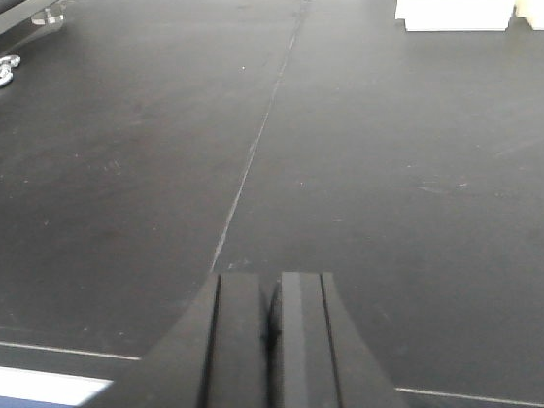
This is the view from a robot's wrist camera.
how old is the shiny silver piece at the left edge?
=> Can't tell its age from the photo.
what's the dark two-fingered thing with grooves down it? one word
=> Gripper
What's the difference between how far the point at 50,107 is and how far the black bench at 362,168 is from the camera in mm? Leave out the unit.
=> 137
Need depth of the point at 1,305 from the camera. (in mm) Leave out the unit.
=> 304
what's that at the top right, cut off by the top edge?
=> It's a white, box-like object with only its lower part in view.
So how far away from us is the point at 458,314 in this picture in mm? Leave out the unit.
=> 275
